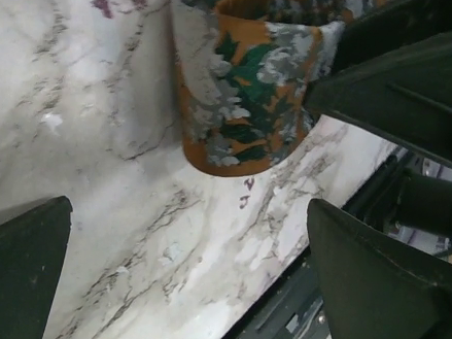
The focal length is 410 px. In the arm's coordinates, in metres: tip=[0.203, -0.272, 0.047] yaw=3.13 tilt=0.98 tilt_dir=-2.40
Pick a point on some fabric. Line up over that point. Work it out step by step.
Fabric: at (259, 23)
Spot straight below the gripper: (125, 185)
Error right in the picture ≈ 0.017 m
Error up in the picture ≈ 0.064 m
Picture right, in the arm's axes = (cos(yaw), sin(yaw)) = (cos(3.13), sin(3.13)) = (-1.000, 0.012)
Picture up, in the arm's axes = (-sin(yaw), cos(yaw)) = (-0.012, -1.000)
Move = error right × picture right + error up × picture up = 0.017 × (-1.000, 0.012) + 0.064 × (-0.012, -1.000) = (-0.018, -0.064) m
Goal = tip + move = (0.203, -0.272) + (-0.018, -0.064) = (0.185, -0.336) m
Distance to move = √((-0.018)² + (-0.064)²) = 0.066 m
Lined up before moving (within 0.02 m)? 0.066 ≥ 0.02, so no
